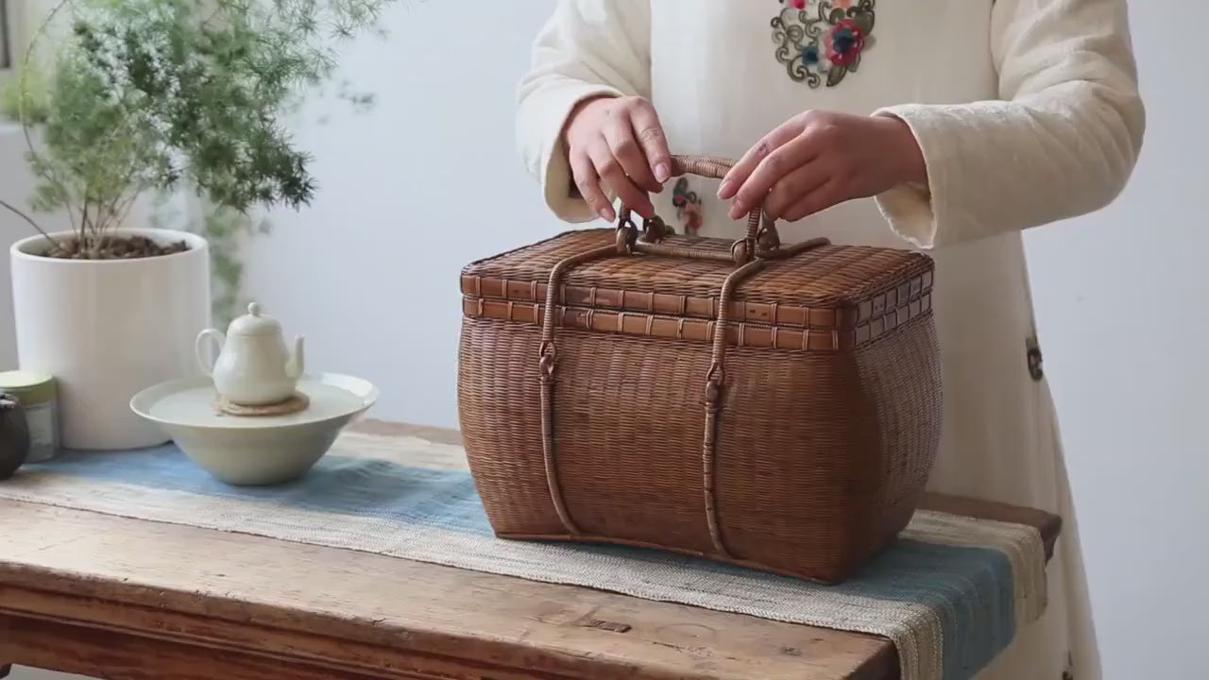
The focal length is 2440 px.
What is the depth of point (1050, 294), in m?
2.36
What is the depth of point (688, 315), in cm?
156.6
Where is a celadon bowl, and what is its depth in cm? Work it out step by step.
Location: (254, 433)
Edge pixels: (138, 414), (372, 404)
Apparent span = sqrt((372 - 138)**2 + (414 - 404)**2) = 234 px
Real span ~ 17.2 cm
Distance = focal length * real span / apparent span = 2440 * 17.2 / 234 = 179.4 cm
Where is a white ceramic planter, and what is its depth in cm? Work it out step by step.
Location: (109, 331)
Edge pixels: (63, 444), (155, 229)
Apparent span = sqrt((155 - 63)**2 + (444 - 229)**2) = 234 px
Real span ~ 18.0 cm
Distance = focal length * real span / apparent span = 2440 * 18.0 / 234 = 187.7 cm
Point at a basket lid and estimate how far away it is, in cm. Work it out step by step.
Location: (708, 276)
Edge pixels: (466, 269), (929, 276)
Apparent span = sqrt((929 - 466)**2 + (276 - 269)**2) = 463 px
Real span ~ 30.4 cm
Distance = focal length * real span / apparent span = 2440 * 30.4 / 463 = 160.2 cm
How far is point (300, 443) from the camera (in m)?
1.78
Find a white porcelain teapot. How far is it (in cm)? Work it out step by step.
Location: (251, 360)
Edge pixels: (198, 334), (297, 382)
Apparent span = sqrt((297 - 198)**2 + (382 - 334)**2) = 110 px
Real span ~ 8.1 cm
Distance = focal length * real span / apparent span = 2440 * 8.1 / 110 = 179.7 cm
